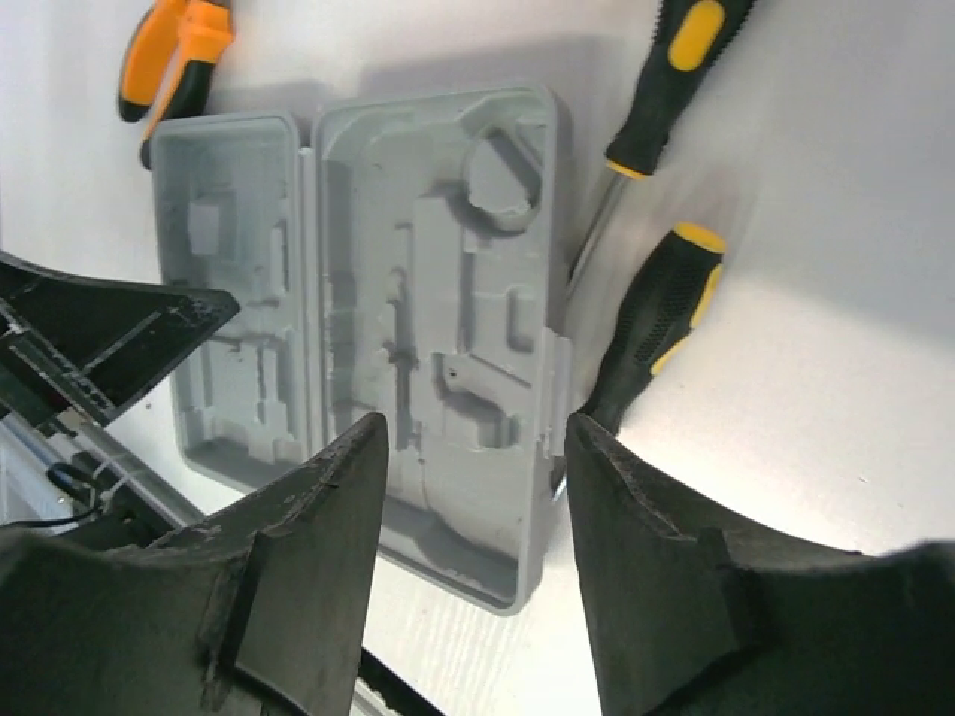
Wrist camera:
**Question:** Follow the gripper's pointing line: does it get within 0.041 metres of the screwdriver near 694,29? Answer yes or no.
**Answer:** no

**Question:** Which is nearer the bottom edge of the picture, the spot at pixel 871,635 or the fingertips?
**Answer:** The spot at pixel 871,635 is nearer the bottom of the picture than the fingertips.

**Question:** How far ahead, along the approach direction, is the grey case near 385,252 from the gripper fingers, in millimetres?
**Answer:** The grey case near 385,252 is 122 millimetres ahead.

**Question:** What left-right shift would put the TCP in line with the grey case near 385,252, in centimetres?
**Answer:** Probably 4.1 centimetres to the left.

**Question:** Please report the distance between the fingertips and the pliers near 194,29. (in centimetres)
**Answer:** Something like 26.8 centimetres.

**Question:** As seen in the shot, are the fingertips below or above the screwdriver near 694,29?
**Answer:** The fingertips appear below the screwdriver near 694,29 in the shot.

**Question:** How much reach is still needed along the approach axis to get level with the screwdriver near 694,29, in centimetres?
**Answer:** Roughly 10.0 centimetres.

